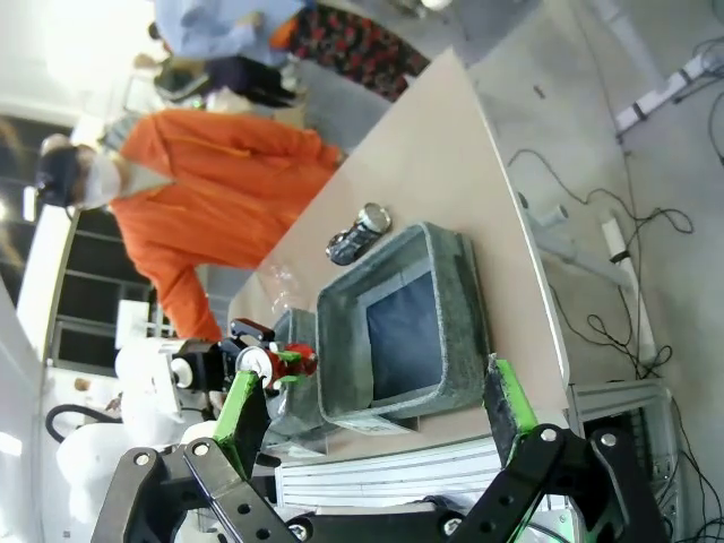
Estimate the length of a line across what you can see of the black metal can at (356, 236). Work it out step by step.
Physical span ≈ 13.5 cm
Endpoints: (332, 261), (384, 209)
Span in pixels = √((384 - 332)² + (261 - 209)²) = 74 px
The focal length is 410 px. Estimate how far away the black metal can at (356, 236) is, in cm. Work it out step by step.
Depth = focal length · physical span / span in pixels = 410 · 13.5 / 74 = 74.8 cm
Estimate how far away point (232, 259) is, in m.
1.199
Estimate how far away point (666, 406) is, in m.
0.764
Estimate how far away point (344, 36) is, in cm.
161.3
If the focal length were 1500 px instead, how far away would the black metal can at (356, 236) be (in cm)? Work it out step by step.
Depth = focal length · physical span / span in pixels = 1500 · 13.5 / 74 = 273.6 cm
